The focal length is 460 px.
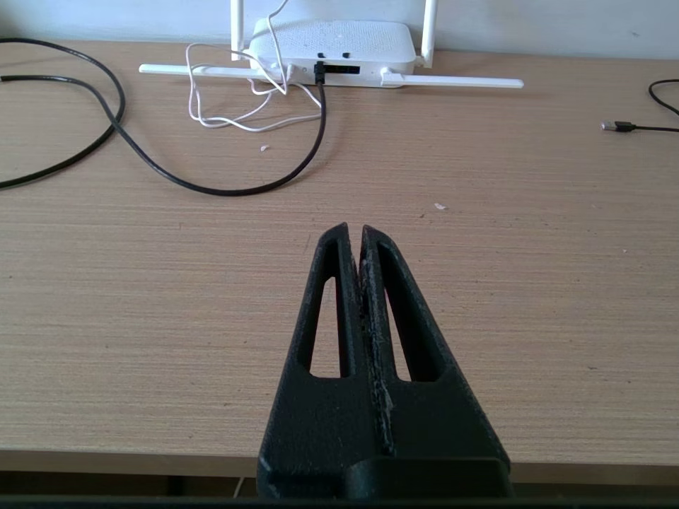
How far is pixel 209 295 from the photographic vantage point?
334mm

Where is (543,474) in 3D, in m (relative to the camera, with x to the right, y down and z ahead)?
(0.124, 0.135, 0.281)

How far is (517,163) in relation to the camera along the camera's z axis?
1.549 feet

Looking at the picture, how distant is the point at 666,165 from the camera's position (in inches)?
19.28

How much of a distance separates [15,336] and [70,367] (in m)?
0.052

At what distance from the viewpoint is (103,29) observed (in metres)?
0.615

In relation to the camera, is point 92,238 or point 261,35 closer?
point 92,238

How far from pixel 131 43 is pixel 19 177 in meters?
0.289

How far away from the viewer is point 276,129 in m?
0.485

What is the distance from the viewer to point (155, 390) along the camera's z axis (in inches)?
11.20

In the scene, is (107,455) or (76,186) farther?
(76,186)

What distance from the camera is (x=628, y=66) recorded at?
0.637 m

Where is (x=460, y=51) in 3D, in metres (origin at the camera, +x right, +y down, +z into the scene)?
(0.165, -0.280, 0.639)

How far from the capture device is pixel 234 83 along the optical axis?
54.4 centimetres

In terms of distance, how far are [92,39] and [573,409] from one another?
719 mm

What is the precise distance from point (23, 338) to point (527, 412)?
13.53 inches

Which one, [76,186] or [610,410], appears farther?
[76,186]

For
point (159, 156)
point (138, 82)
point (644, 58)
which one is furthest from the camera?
point (644, 58)

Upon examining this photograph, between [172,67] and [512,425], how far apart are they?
522mm

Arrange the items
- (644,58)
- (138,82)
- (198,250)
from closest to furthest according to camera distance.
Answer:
(198,250) < (138,82) < (644,58)

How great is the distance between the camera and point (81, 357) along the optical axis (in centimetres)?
29.5

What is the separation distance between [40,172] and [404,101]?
0.394 meters

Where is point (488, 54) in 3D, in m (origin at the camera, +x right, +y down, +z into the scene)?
(0.203, -0.276, 0.639)
